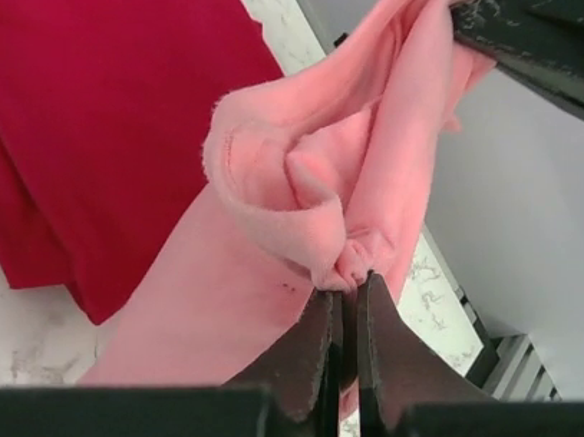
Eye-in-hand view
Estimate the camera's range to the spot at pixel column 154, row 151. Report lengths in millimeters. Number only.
333
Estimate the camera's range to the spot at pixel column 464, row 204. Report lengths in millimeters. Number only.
550
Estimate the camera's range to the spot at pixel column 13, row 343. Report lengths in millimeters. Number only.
288
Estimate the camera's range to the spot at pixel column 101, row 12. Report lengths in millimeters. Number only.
337
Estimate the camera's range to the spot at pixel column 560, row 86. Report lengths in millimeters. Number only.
223
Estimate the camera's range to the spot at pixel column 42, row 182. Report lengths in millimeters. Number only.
285
